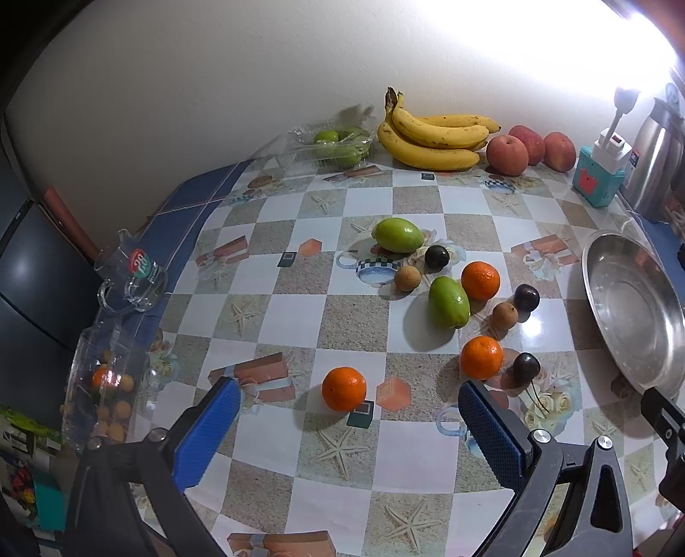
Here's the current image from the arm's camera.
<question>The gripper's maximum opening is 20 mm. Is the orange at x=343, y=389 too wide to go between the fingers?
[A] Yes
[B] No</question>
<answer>[A] Yes</answer>
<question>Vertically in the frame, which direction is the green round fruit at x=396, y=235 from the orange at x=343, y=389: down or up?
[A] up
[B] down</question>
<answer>[A] up</answer>
